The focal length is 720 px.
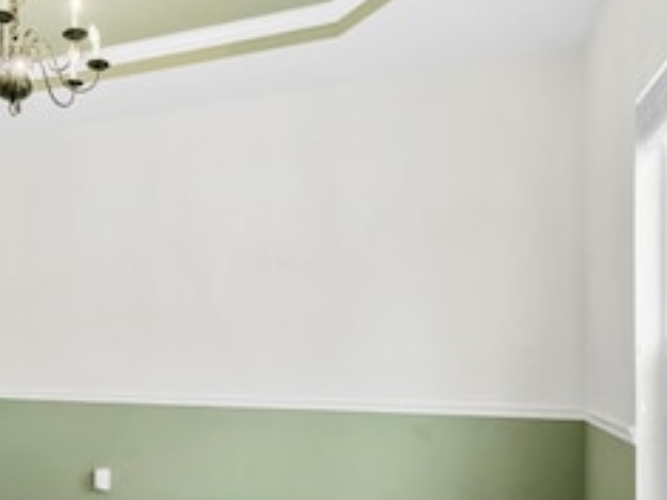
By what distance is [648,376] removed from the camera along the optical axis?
284 cm

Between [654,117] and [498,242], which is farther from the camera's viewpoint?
[498,242]

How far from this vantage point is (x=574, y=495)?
12.5 ft

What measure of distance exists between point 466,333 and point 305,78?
1582 millimetres

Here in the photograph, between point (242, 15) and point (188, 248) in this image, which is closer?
point (242, 15)

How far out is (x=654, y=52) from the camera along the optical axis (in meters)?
2.75

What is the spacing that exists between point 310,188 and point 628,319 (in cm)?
181

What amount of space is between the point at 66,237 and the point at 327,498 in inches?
88.8

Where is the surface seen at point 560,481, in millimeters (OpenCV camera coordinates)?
(1022, 1138, 3842)

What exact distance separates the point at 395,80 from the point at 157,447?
94.9 inches

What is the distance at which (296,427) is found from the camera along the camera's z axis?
4.07 metres

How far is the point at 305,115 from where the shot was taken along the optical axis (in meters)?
4.31

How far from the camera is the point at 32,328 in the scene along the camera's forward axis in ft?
14.4

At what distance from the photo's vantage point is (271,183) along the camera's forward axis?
428 cm

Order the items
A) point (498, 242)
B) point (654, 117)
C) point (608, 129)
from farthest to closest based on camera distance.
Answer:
point (498, 242) → point (608, 129) → point (654, 117)

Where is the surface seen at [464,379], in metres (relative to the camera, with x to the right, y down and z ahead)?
(0.60, 0.68, 3.99)

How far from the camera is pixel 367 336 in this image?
4.08 meters

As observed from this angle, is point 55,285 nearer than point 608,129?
No

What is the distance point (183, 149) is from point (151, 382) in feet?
4.63

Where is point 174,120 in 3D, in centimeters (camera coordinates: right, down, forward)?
(-98, -77, 442)

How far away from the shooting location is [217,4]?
350cm

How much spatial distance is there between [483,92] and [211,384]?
206cm

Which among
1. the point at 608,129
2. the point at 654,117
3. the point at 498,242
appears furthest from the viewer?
the point at 498,242
